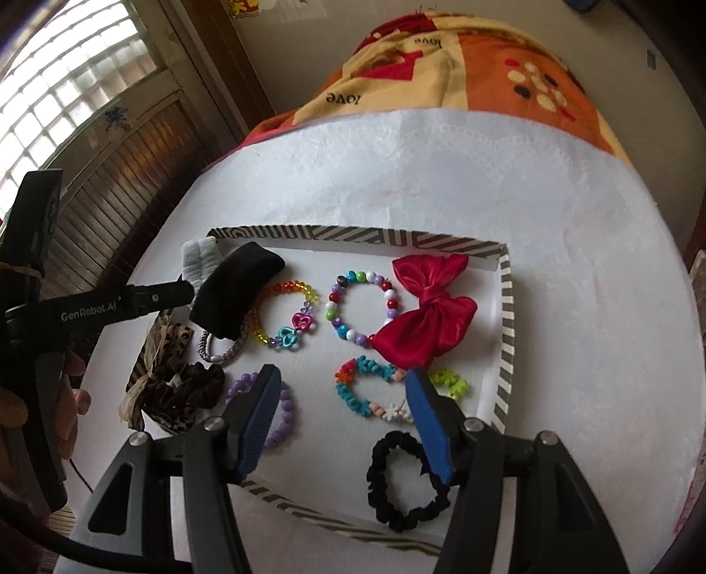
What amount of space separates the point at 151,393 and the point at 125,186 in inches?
18.91

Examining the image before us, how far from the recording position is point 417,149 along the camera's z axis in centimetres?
26.4

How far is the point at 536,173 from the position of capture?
0.701ft

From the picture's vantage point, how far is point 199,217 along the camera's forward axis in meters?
0.395

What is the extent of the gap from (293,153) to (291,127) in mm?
62

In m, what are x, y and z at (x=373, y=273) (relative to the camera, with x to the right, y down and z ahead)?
(0.029, -0.025, 0.240)

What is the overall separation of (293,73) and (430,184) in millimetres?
589

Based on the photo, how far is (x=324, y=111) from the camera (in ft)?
1.105

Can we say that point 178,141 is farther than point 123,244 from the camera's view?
Yes

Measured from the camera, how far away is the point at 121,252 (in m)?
0.436

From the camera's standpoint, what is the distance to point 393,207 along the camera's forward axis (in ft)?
0.886

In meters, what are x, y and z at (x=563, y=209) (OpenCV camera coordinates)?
(0.237, -0.097, 0.202)

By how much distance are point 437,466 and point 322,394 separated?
142 millimetres

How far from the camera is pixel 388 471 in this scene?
0.157 metres

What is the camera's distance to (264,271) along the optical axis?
261mm

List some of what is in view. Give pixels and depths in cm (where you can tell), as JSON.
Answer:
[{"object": "turquoise bracelet", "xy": [353, 397]}, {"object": "red bow", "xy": [428, 318], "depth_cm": 19.3}, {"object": "tray", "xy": [507, 309], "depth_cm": 16.6}, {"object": "purple bead bracelet", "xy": [284, 410]}, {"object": "black scrunchie", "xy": [406, 481], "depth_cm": 15.0}, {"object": "leopard-print bow", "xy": [163, 348], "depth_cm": 23.2}]

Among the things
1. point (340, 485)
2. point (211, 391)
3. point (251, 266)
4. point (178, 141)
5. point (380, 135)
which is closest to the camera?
point (340, 485)

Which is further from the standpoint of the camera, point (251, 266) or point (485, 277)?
point (251, 266)
